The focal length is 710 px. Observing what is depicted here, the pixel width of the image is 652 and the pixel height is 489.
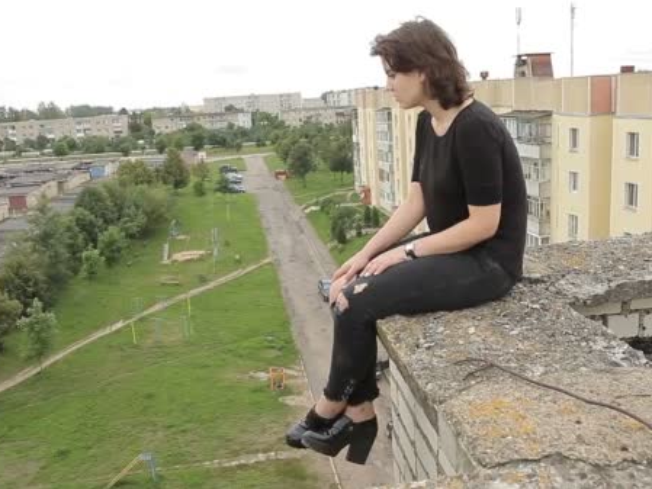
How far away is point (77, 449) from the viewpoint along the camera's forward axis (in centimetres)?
1732

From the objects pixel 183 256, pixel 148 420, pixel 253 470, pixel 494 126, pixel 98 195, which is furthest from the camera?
pixel 98 195

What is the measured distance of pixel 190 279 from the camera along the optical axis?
32.5 m

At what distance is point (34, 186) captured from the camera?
60.5m

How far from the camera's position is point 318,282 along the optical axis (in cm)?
3041

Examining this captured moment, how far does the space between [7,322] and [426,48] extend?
2497 centimetres

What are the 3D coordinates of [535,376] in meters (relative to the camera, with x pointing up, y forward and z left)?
(-0.47, 2.50, -0.74)

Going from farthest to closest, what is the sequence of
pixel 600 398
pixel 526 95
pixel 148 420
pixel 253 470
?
pixel 526 95
pixel 148 420
pixel 253 470
pixel 600 398

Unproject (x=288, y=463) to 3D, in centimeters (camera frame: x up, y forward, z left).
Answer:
(-480, 1560, 82)

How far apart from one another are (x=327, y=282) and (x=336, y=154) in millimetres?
34980

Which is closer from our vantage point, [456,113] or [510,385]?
[510,385]

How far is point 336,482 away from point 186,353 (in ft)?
32.4

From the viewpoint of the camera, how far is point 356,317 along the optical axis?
2.94 m

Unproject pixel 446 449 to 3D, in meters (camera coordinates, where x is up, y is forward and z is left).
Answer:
(-0.76, 2.62, -0.45)

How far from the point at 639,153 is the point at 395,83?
1782 cm

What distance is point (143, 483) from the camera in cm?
1510

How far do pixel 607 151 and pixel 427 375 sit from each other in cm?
1973

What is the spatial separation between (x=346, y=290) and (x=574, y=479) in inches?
51.6

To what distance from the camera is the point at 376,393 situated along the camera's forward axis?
3.10m

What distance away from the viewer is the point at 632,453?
1.97 meters

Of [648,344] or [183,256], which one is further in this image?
[183,256]

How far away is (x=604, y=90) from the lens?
19.9 meters

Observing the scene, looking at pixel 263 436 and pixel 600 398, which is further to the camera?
pixel 263 436
